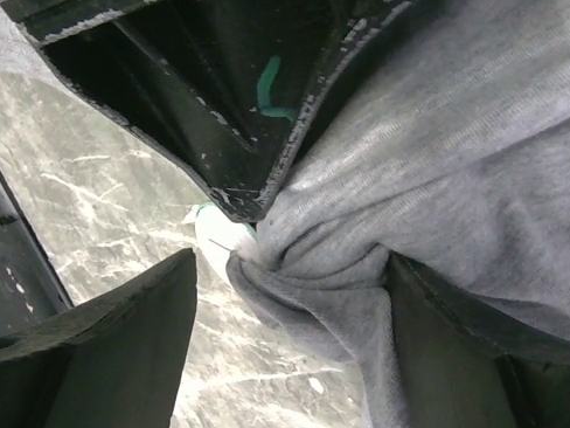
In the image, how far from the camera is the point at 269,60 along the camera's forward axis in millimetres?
100

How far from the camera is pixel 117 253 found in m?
0.222

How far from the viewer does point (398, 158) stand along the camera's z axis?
122mm

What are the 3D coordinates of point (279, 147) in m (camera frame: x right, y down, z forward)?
(-0.001, -0.017, 0.120)

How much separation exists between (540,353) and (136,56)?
0.330ft

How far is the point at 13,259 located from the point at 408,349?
240 millimetres

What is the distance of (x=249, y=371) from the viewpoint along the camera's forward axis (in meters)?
0.214

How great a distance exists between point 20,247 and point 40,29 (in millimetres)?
207

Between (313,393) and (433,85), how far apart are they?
0.461 ft

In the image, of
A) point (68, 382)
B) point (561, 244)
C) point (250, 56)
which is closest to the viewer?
point (68, 382)

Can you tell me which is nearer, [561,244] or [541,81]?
[541,81]

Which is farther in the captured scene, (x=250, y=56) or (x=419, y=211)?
(x=419, y=211)

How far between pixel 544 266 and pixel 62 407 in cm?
12.3

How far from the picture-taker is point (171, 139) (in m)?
0.125

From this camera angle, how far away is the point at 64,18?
86 mm

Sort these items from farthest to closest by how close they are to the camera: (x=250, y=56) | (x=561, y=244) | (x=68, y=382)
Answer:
(x=561, y=244) > (x=250, y=56) > (x=68, y=382)

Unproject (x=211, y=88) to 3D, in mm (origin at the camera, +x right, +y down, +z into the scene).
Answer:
(-17, -30, 108)

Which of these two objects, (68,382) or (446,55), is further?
(446,55)

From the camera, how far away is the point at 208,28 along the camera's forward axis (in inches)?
3.88

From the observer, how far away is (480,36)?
114 millimetres

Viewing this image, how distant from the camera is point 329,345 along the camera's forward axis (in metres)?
0.159

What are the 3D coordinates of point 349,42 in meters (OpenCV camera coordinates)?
(0.012, -0.031, 0.082)
